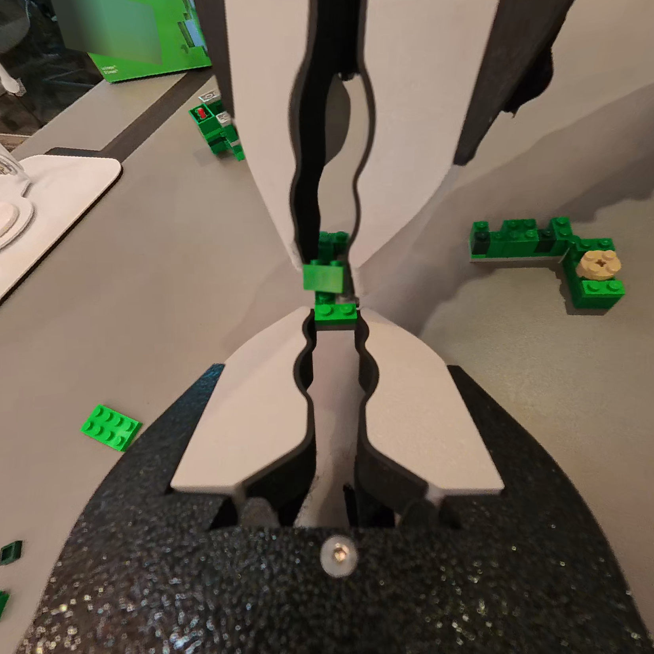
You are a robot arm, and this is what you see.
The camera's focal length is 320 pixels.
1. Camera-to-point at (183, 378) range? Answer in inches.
7.4
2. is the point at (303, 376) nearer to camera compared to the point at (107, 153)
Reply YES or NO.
YES
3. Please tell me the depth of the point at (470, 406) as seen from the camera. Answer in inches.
3.2
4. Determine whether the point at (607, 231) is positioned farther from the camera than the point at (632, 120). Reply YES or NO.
NO
